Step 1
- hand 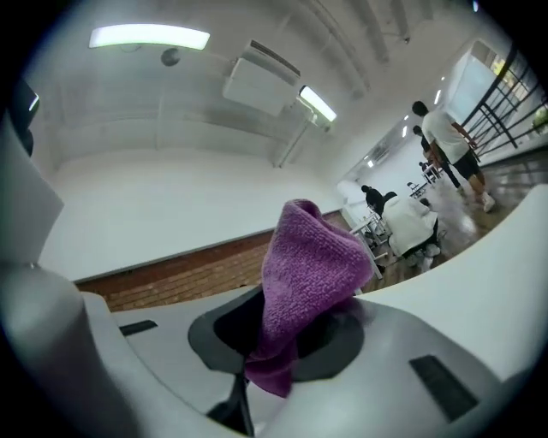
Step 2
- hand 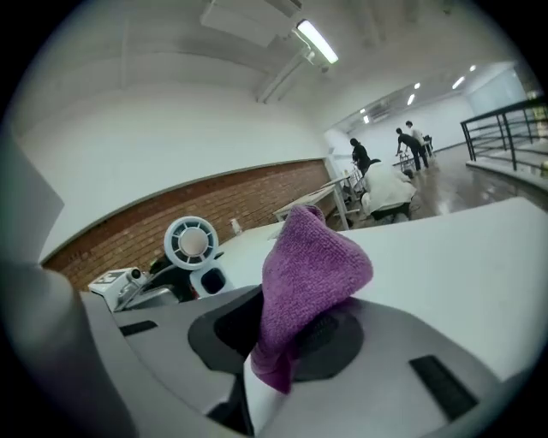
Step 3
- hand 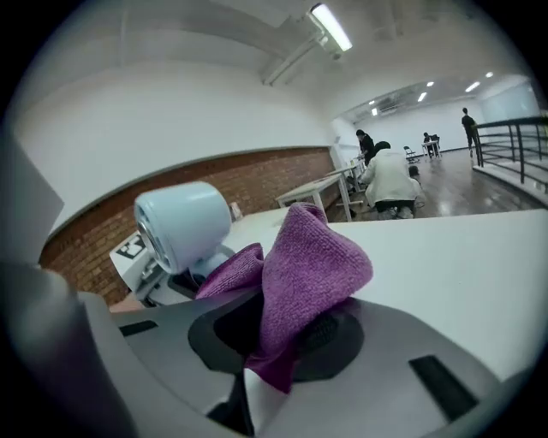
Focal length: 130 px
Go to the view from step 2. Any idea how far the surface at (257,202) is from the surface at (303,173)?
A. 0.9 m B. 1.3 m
B

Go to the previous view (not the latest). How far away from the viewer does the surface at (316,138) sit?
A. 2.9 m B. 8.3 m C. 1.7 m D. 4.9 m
A

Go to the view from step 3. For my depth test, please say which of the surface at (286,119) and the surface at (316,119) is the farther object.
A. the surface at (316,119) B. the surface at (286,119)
A

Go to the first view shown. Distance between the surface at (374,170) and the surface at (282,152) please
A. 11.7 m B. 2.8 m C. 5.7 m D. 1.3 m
C

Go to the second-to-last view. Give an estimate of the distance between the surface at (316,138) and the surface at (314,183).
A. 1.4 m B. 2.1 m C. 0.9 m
A

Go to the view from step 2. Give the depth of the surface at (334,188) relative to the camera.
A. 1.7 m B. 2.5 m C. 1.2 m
A

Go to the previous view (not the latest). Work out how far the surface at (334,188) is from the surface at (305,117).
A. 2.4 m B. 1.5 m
A

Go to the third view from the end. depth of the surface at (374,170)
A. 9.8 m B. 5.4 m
B

